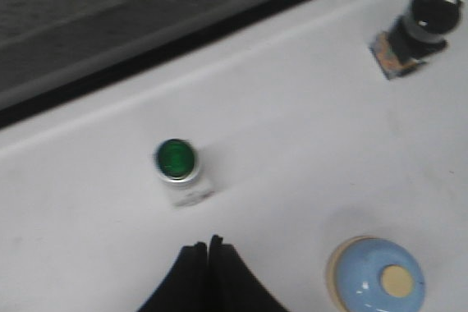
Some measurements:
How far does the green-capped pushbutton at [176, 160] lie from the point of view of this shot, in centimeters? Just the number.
22.5

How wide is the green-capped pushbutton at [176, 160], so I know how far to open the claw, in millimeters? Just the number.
22

